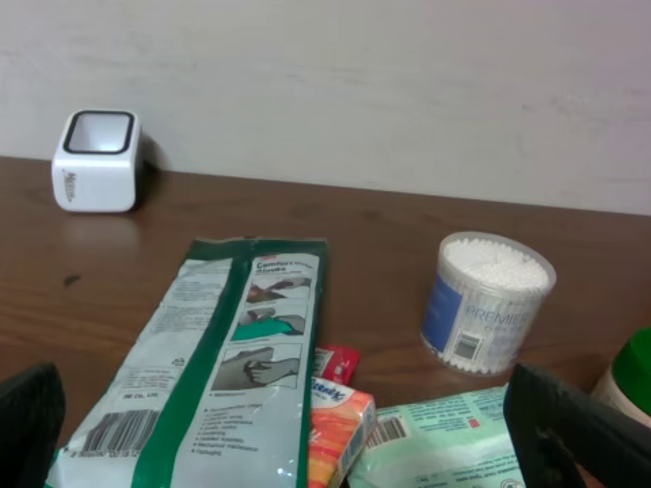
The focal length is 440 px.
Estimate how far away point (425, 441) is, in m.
0.250
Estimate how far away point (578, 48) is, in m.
0.506
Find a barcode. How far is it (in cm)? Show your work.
Position in the image: (118, 434)
Edges: (87, 435), (153, 428)
Size in pixels = √((153 - 87)² + (435 - 428)²) = 66 px
Real size ≈ 3.5 cm
Distance from the camera = focal length × real size / size in pixels = 440 × 3.5 / 66 = 23.3 cm
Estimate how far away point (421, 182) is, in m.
0.605
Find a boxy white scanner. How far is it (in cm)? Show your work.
Position in the image: (98, 155)
Edges: (53, 161), (140, 161)
Size in pixels = 140 - 53 = 87 px
Real size ≈ 9.0 cm
Distance from the camera = focal length × real size / size in pixels = 440 × 9.0 / 87 = 45.5 cm
